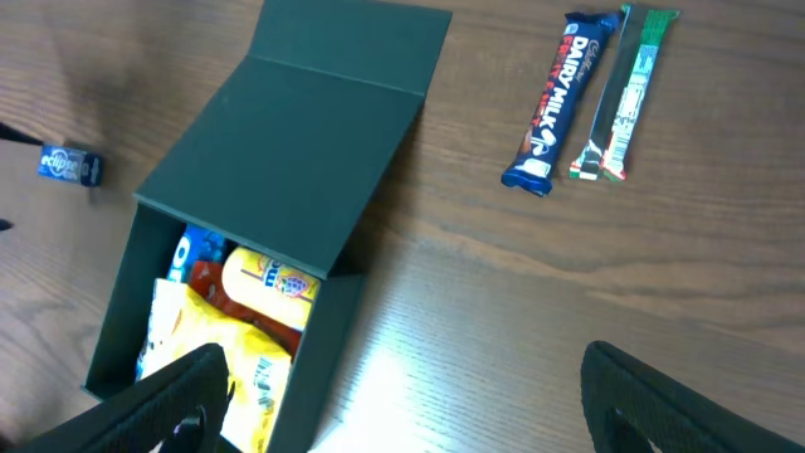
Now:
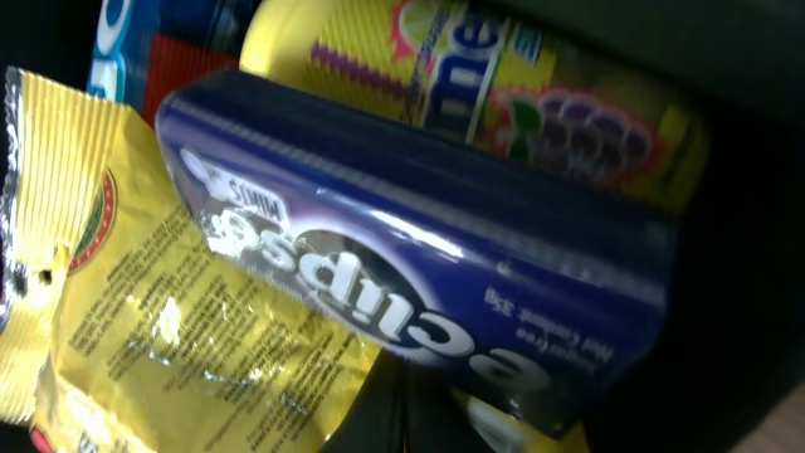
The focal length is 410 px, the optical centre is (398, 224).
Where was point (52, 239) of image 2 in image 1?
[163, 325]
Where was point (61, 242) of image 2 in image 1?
[166, 325]
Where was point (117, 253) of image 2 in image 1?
[188, 319]
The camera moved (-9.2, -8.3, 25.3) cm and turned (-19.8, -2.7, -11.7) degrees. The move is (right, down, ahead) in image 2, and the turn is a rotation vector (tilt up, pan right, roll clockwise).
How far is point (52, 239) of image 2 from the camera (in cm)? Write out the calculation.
In image 1: (163, 325)
Lens distortion: small
With the camera's turn undone = (163, 325) rotated by (19.8, 2.7, 11.7) degrees = (188, 135)
Shift in x = 188 - 52 = 136 px
Pixels from centre = 188 - 398 = -210 px
Depth = (focal length * move right - pixels from centre * move ahead) / shift = (410 * (-9.2) - (-210) * 25.3) / 136 = (-3772 - (-5313)) / 136 = 1541 / 136 = 11.3 cm
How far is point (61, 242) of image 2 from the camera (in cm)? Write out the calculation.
In image 1: (166, 325)
Lens distortion: small
With the camera's turn undone = (166, 325) rotated by (19.8, 2.7, 11.7) degrees = (191, 136)
Shift in x = 191 - 61 = 130 px
Pixels from centre = 191 - 398 = -207 px
Depth = (focal length * move right - pixels from centre * move ahead) / shift = (410 * (-9.2) - (-207) * 25.3) / 130 = (-3772 - (-5237.1)) / 130 = 1465.1 / 130 = 11.3 cm
